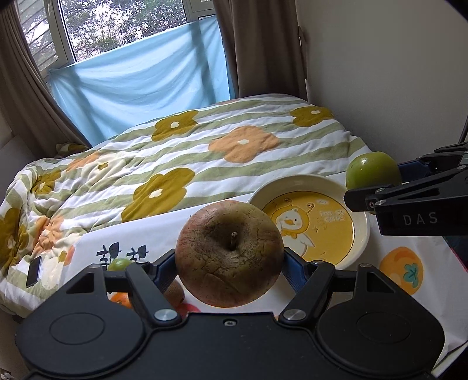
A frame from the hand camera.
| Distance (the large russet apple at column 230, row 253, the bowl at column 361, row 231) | 258 millimetres |
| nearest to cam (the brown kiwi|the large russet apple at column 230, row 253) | the large russet apple |
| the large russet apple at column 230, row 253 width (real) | 64 millimetres |
